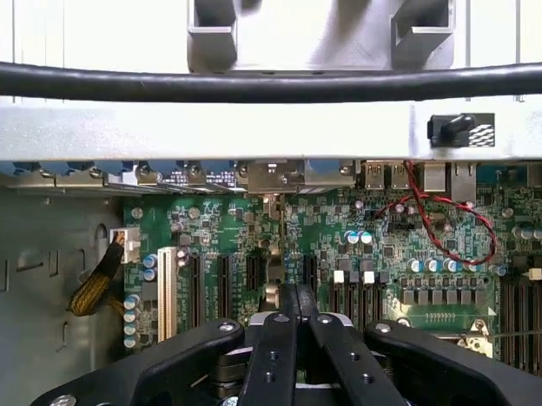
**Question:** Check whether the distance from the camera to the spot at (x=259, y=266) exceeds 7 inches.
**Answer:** yes

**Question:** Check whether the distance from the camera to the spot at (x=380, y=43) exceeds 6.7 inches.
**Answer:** yes

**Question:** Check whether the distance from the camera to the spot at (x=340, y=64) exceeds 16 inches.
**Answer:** no

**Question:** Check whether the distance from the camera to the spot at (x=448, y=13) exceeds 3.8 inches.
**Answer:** yes

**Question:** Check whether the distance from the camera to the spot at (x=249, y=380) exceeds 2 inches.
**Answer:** yes

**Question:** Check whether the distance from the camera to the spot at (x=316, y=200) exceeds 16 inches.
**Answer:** no

